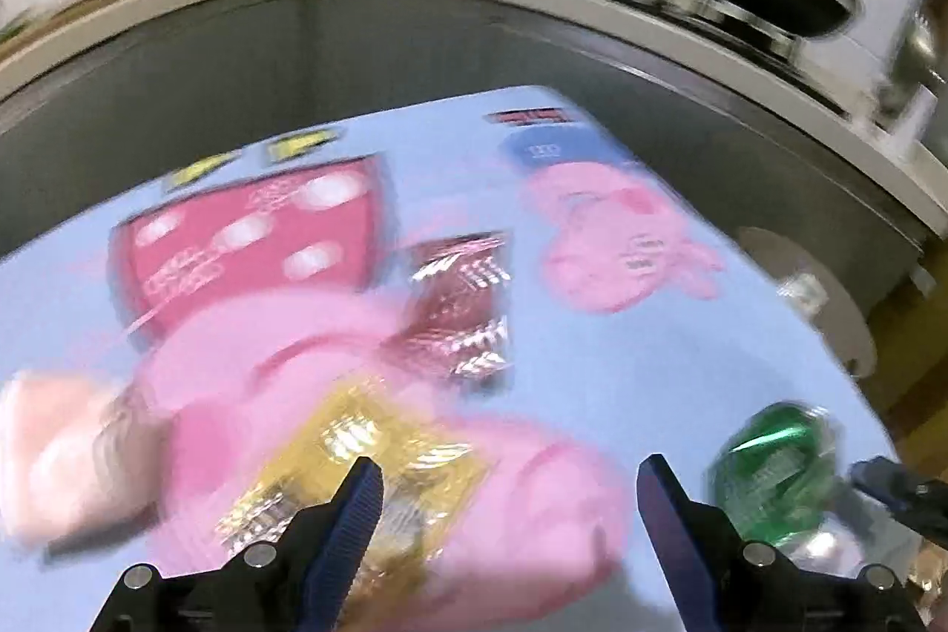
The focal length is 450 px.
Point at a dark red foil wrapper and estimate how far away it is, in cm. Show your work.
Pixel: (455, 334)
Opposite edges: (448, 378), (450, 238)
Span in pixels = sqrt((450 - 448)**2 + (378 - 238)**2) = 140 px
Actual span ~ 7.7 cm
Distance from the camera = focal length * actual span / span in pixels = 450 * 7.7 / 140 = 24.8 cm
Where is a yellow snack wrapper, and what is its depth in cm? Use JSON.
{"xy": [434, 472], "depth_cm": 19.6}
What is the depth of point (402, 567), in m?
0.168
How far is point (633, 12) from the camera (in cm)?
45.8
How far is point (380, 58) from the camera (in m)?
0.648
